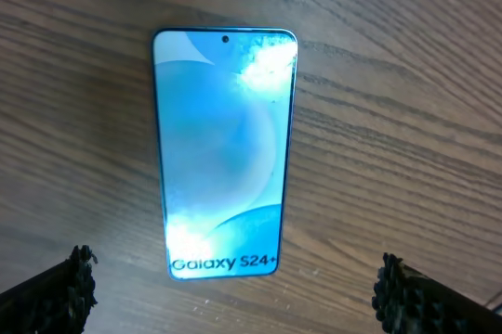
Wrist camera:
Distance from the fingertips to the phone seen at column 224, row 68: 10.5 centimetres.
